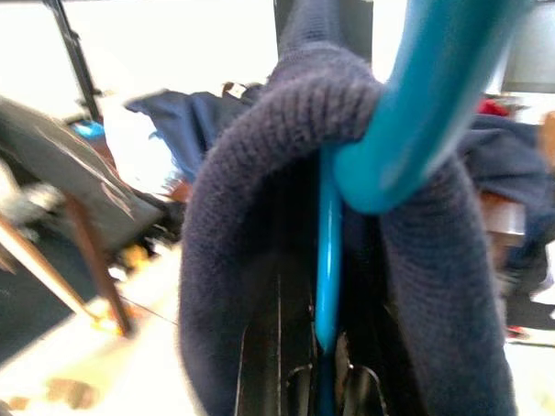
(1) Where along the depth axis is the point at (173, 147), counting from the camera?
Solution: Measured from the camera, the point at (173, 147) is 589 millimetres away.
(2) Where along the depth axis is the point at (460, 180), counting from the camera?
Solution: Measured from the camera, the point at (460, 180) is 60 millimetres away.
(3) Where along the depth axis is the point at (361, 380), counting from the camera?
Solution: Measured from the camera, the point at (361, 380) is 62 millimetres away.
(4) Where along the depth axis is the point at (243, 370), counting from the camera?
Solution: Measured from the camera, the point at (243, 370) is 65 millimetres away.
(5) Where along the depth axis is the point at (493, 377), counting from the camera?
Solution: Measured from the camera, the point at (493, 377) is 60 millimetres away.
